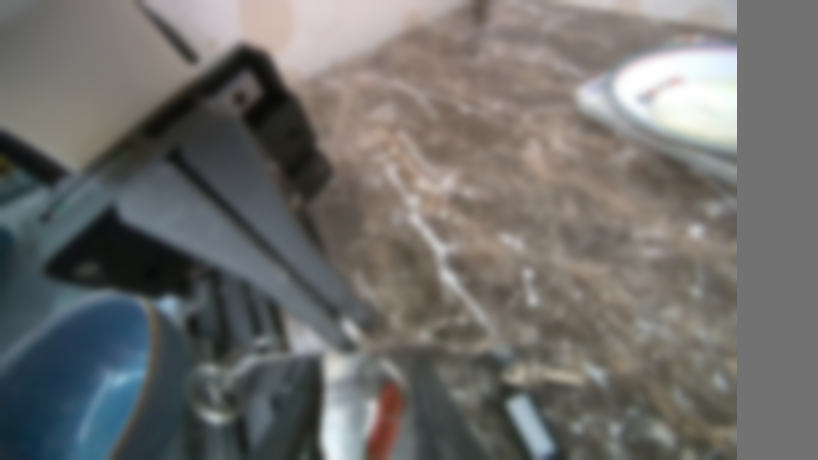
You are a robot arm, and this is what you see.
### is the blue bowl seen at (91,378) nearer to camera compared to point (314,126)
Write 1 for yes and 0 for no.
1

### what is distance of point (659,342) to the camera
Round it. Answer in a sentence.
Looking through the camera, point (659,342) is about 0.18 m away.

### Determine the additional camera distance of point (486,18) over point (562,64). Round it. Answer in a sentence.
Seen from the camera, point (486,18) lies further off than point (562,64) by about 0.15 m.

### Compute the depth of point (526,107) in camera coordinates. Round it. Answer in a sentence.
The scene depth at point (526,107) is 0.35 m.

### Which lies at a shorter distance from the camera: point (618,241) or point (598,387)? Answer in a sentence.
Point (618,241) and point (598,387) differ in depth, and the closer of them is point (598,387).

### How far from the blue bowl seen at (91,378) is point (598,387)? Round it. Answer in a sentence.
The 3D distance between point (598,387) and the blue bowl seen at (91,378) comes to 0.39 m.

